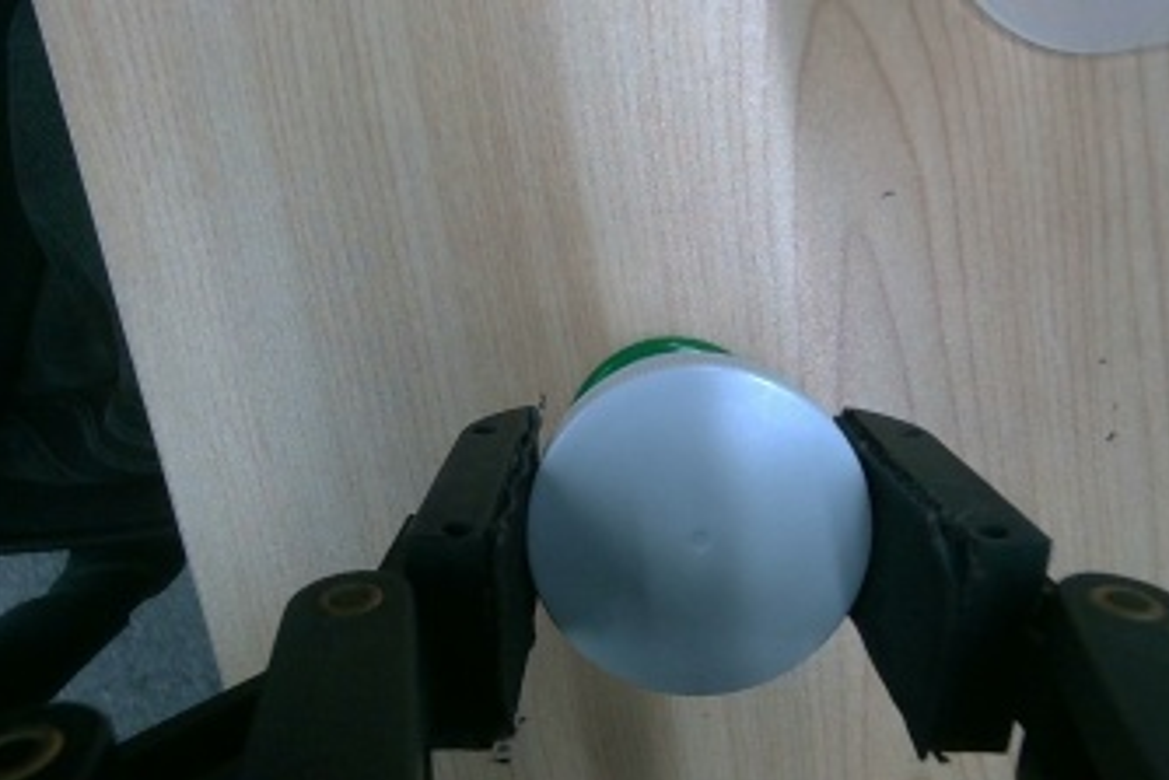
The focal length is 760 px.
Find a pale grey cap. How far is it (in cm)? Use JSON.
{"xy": [694, 561], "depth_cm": 8.5}
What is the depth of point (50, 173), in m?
0.209
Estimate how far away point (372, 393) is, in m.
0.139
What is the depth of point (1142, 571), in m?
0.143
